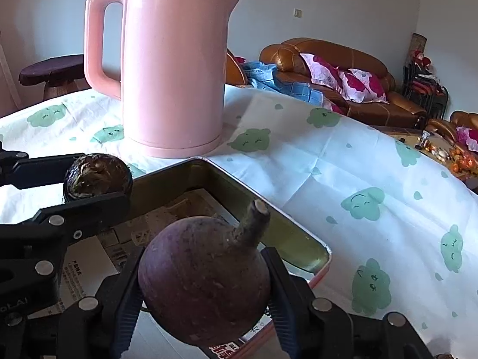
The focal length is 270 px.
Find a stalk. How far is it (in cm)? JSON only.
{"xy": [251, 225], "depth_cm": 8.2}
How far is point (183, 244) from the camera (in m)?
0.09
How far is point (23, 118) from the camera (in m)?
0.34
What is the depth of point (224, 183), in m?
0.23
